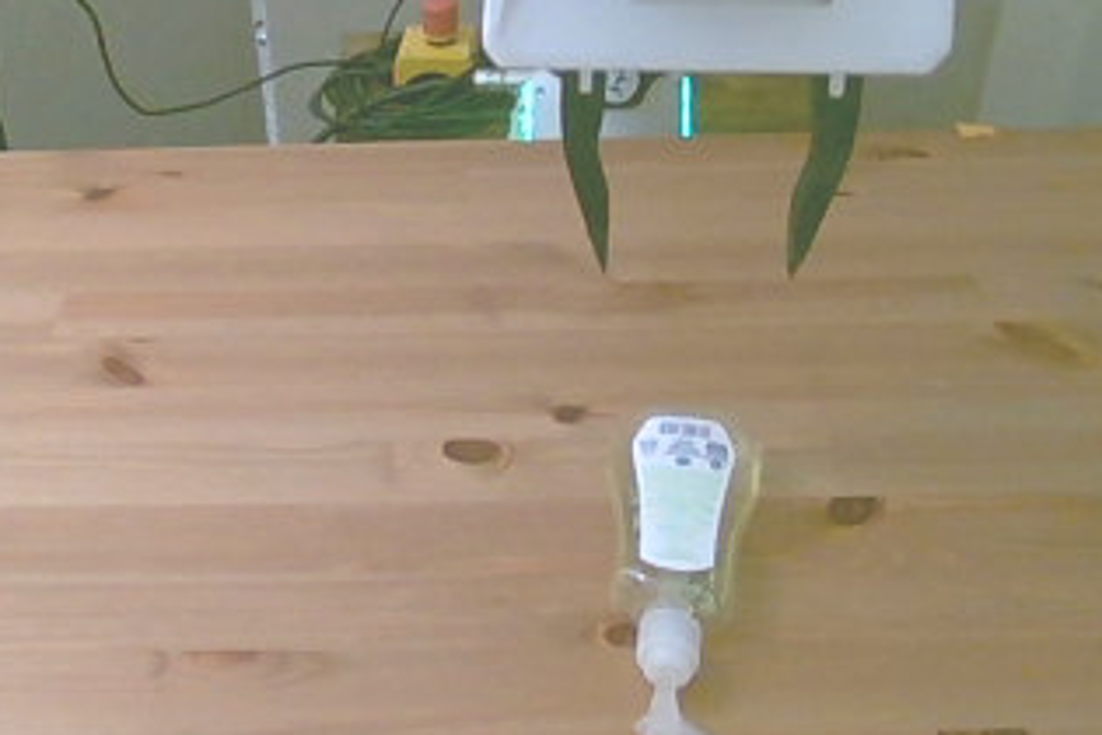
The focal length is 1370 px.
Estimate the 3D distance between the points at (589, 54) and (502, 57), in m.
0.04
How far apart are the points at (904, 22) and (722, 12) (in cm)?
7.4
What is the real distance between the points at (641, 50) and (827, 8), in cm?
7.8
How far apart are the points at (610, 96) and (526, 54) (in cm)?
4.3
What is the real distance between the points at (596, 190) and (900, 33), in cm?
14.6
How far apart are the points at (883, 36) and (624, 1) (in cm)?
10.9
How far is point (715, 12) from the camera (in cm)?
58.2
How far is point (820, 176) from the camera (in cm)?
61.0
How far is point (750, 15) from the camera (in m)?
0.58
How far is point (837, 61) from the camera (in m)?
0.58
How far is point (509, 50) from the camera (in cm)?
60.1
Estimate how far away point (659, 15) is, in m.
0.59
